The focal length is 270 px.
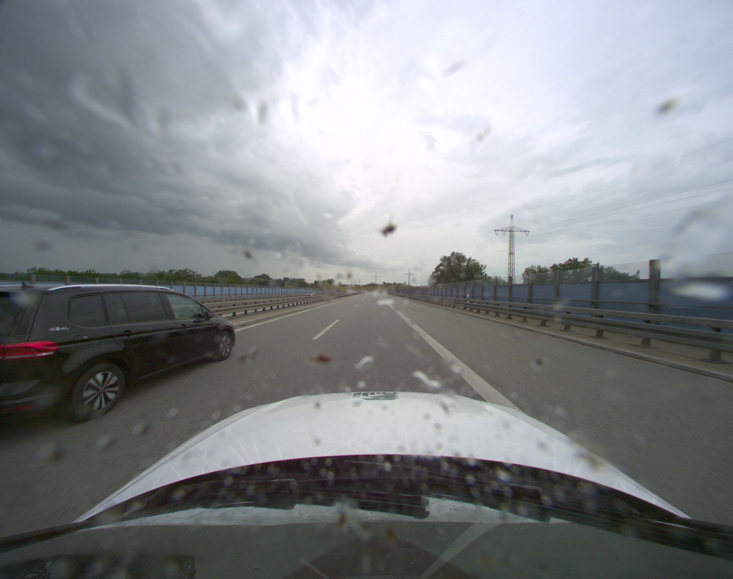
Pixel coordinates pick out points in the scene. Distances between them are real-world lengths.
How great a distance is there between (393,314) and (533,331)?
9.11 m

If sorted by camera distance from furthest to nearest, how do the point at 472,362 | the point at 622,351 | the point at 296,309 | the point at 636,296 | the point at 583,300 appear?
1. the point at 296,309
2. the point at 583,300
3. the point at 636,296
4. the point at 622,351
5. the point at 472,362

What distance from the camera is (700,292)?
21.6 feet

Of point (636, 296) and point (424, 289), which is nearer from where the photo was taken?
point (636, 296)

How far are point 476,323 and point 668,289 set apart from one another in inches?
242

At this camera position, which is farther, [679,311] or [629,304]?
[629,304]

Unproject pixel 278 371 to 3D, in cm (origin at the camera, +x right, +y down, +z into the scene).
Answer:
(-175, 155, 517)

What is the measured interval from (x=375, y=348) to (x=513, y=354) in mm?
3304

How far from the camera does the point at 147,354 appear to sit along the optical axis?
406cm

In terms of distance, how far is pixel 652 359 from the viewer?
566 cm

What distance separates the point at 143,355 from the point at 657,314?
1025 centimetres

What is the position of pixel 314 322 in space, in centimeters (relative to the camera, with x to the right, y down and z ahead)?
(-284, 169, 1354)

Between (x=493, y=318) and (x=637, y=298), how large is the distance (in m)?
6.10

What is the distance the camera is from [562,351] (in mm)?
6536

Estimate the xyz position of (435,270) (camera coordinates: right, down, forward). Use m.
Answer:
(11.14, -2.95, 47.61)

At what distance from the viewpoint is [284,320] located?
14734 mm

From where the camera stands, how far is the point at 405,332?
9.89 meters

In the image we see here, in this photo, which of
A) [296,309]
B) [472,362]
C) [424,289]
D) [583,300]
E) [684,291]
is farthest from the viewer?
[424,289]

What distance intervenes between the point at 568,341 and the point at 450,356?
3.97 metres

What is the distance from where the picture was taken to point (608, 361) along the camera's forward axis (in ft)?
18.5

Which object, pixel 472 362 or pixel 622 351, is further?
pixel 622 351

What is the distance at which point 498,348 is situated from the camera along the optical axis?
697 centimetres

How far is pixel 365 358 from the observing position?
6.10 m
